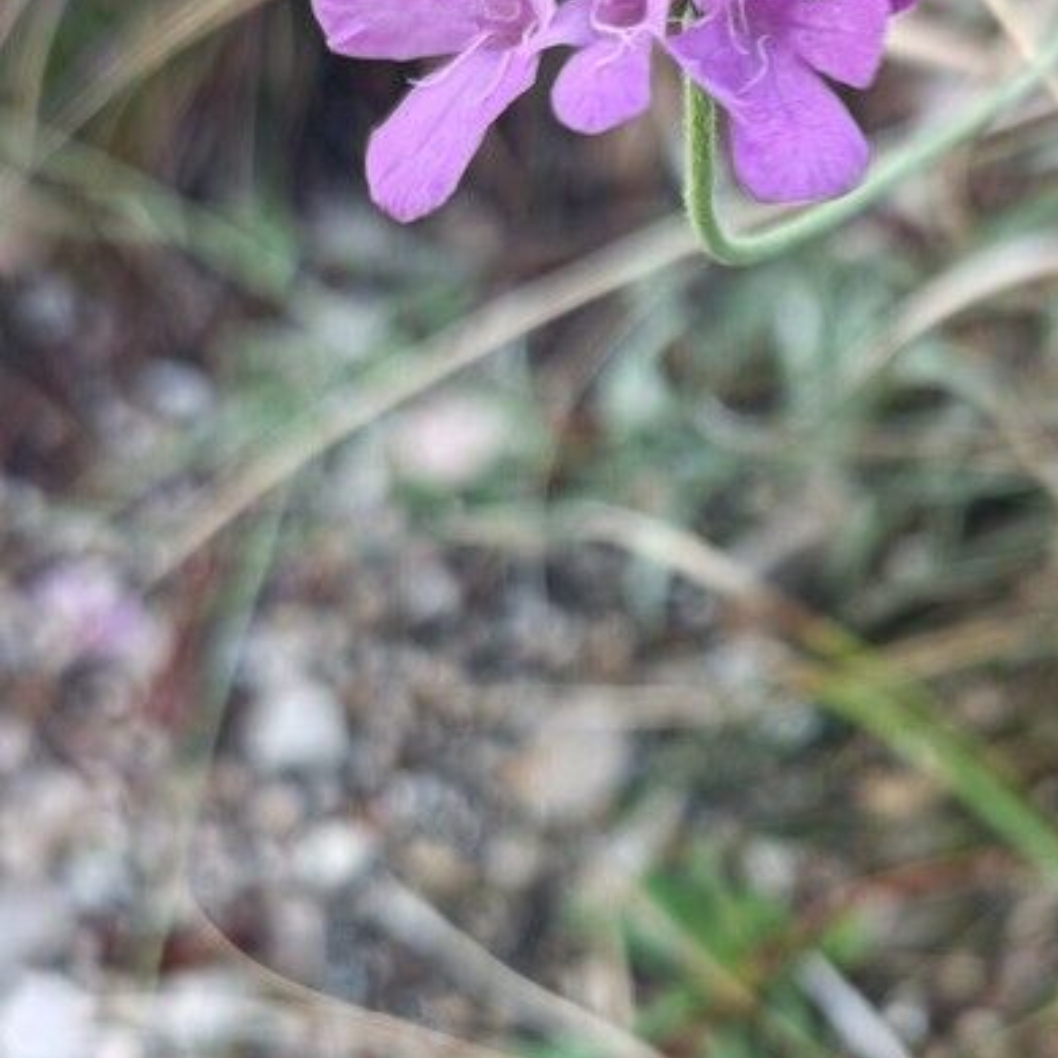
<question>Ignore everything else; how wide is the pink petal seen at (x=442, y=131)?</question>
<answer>0.4 cm</answer>
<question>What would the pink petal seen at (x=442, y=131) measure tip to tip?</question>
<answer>1.0 cm</answer>
